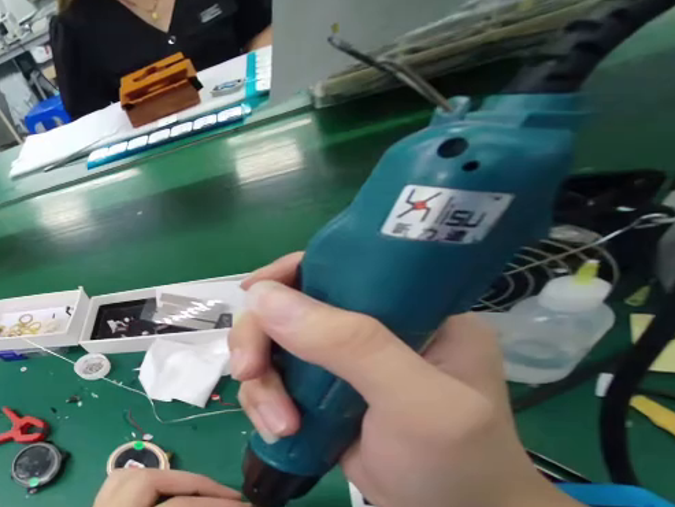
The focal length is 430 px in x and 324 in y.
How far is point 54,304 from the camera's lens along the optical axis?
38.8cm

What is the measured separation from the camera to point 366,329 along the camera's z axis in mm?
137

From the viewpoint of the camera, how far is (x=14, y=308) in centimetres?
37.9

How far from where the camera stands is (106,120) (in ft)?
2.81

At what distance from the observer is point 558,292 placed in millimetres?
291

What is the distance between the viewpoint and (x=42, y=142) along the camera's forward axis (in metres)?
0.85

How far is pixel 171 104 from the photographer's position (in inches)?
31.79
